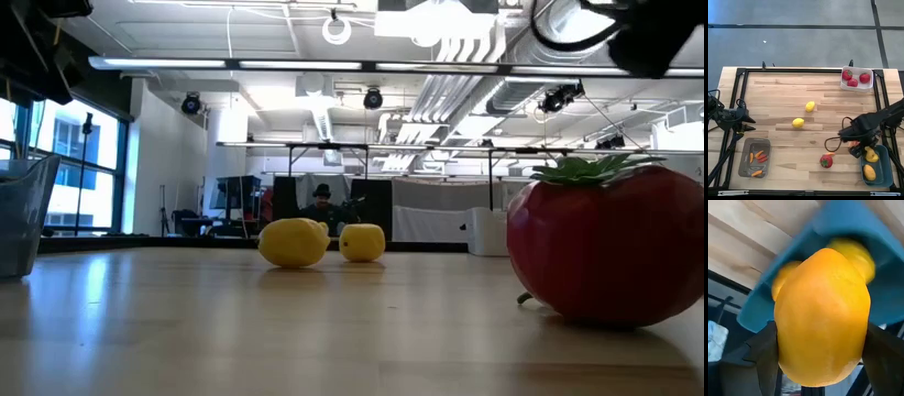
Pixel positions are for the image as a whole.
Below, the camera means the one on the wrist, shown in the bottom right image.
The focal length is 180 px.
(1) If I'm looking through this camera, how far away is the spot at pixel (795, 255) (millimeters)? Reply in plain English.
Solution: The spot at pixel (795, 255) has a depth from the camera of 222 mm.
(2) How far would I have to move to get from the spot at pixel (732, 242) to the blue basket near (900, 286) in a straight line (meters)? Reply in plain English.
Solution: The straight-line distance between the spot at pixel (732, 242) and the blue basket near (900, 286) is 0.21 m.
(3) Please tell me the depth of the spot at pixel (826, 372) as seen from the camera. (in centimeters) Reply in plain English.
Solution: Seen from the camera, the spot at pixel (826, 372) lies at a depth of 9 cm.
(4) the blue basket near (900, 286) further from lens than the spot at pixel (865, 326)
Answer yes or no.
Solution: Yes
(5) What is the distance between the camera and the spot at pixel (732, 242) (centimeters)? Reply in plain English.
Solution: From where the picture was taken, the spot at pixel (732, 242) is about 22 cm away.
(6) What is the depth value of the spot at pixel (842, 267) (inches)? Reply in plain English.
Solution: Looking through the camera, the spot at pixel (842, 267) is about 3 in away.
